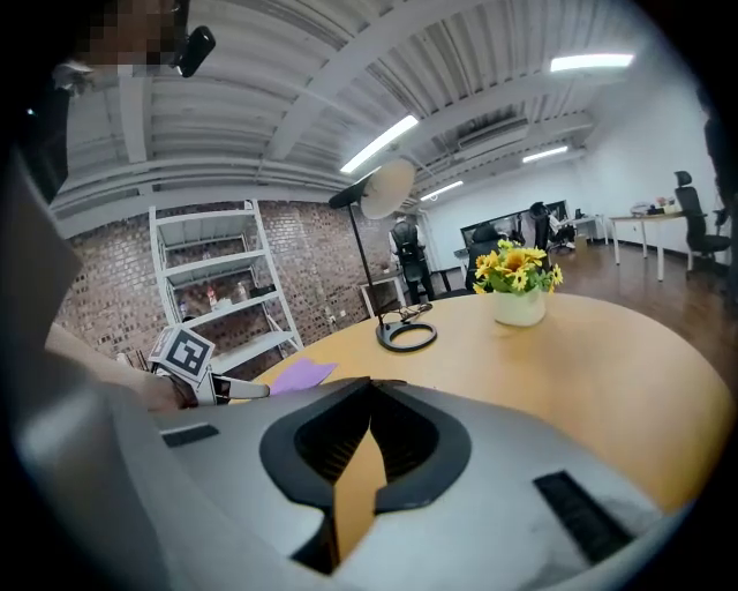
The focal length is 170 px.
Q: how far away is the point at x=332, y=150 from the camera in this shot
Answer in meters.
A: I'd say 2.299 m.
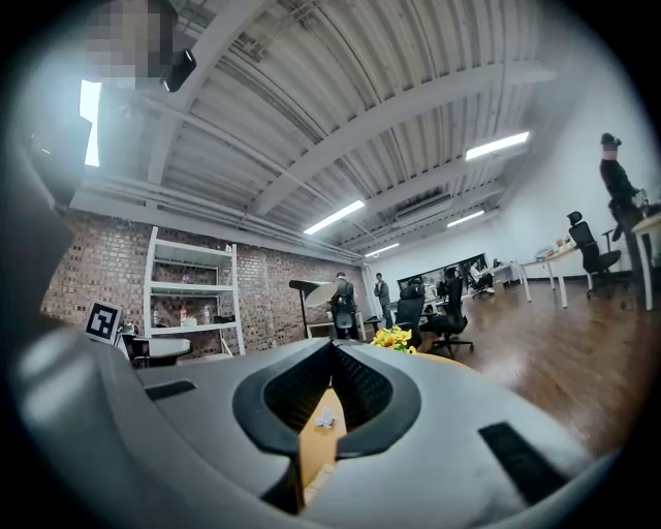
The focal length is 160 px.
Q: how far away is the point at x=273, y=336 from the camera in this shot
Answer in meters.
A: I'd say 2.509 m.
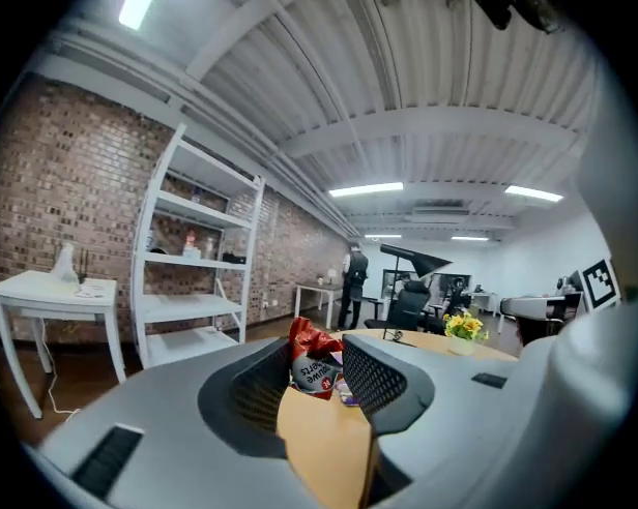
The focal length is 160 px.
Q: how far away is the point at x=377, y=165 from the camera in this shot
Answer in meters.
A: I'd say 2.465 m.
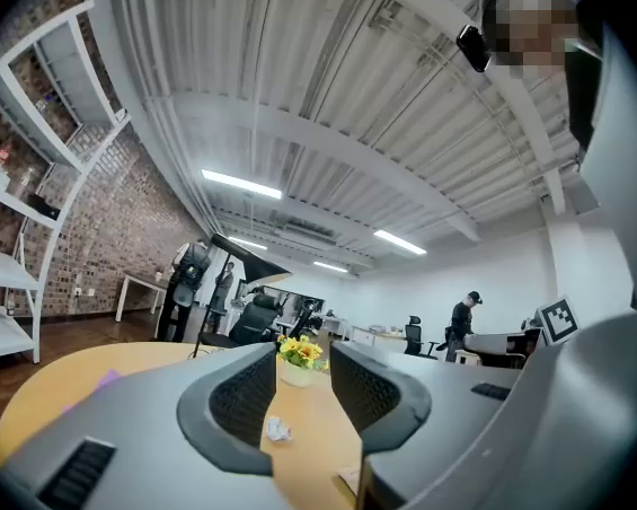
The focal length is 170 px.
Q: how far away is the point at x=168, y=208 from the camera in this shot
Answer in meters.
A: I'd say 2.482 m.
